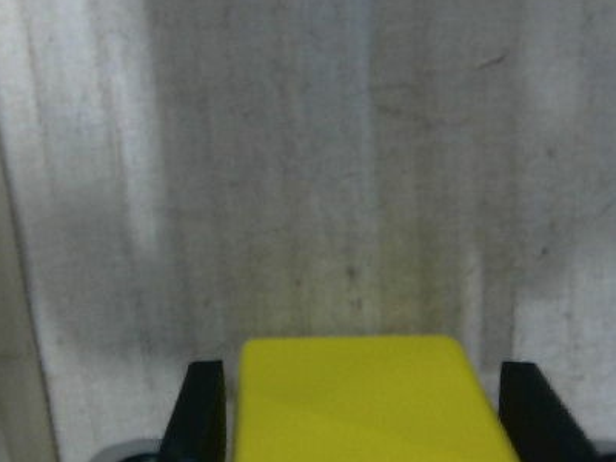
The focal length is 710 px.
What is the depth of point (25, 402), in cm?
15.8
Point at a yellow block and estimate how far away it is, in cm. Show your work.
Position in the image: (371, 436)
Edges: (236, 436), (505, 436)
Apparent size = 505 - 236 = 269 px
True size: about 4.8 cm
Depth = focal length * true size / apparent size = 710 * 4.8 / 269 = 12.7 cm
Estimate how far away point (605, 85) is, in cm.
15.0
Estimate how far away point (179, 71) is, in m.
0.145
